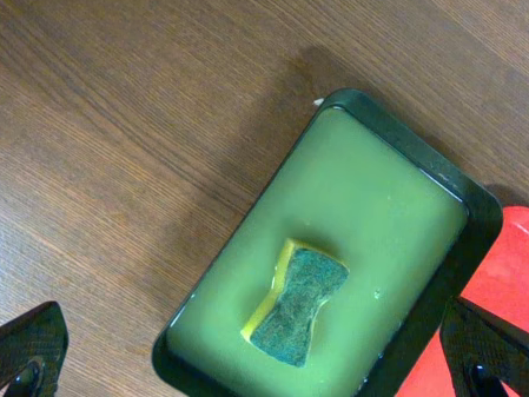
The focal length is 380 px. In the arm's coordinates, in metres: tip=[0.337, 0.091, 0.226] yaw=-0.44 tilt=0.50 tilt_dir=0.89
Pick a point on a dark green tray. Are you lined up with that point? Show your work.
Dark green tray: pixel (183, 377)
Where the gripper would land: (219, 233)
Offset right in the picture ≈ -0.028 m
Offset up in the picture ≈ -0.115 m
Picture right, in the arm's axes = (cos(yaw), sin(yaw)) = (cos(-0.44), sin(-0.44)) = (0.905, -0.426)
Picture up, in the arm's axes = (-sin(yaw), cos(yaw)) = (0.426, 0.905)
Move = offset right · picture right + offset up · picture up = -0.028 · (0.905, -0.426) + (-0.115) · (0.426, 0.905) = (-0.074, -0.092) m
Target = tip + move = (0.337, 0.091) + (-0.074, -0.092) = (0.263, -0.001) m
Distance to move = √((-0.074)² + (-0.092)²) = 0.118 m
Lined up (within 0.02 m)? 0.118 ≥ 0.02, so no
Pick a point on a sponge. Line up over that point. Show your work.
Sponge: pixel (311, 275)
Where the gripper would land: (219, 233)
Offset right in the picture ≈ 0.075 m
Offset up in the picture ≈ -0.031 m
Picture right, in the arm's axes = (cos(yaw), sin(yaw)) = (cos(-0.44), sin(-0.44)) = (0.905, -0.426)
Picture up, in the arm's axes = (-sin(yaw), cos(yaw)) = (0.426, 0.905)
Move = offset right · picture right + offset up · picture up = 0.075 · (0.905, -0.426) + (-0.031) · (0.426, 0.905) = (0.055, -0.060) m
Target = tip + move = (0.337, 0.091) + (0.055, -0.060) = (0.392, 0.031) m
Distance to move = √(0.055² + (-0.060)²) = 0.081 m
Lined up before moving (within 0.02 m)? 0.081 ≥ 0.02, so no
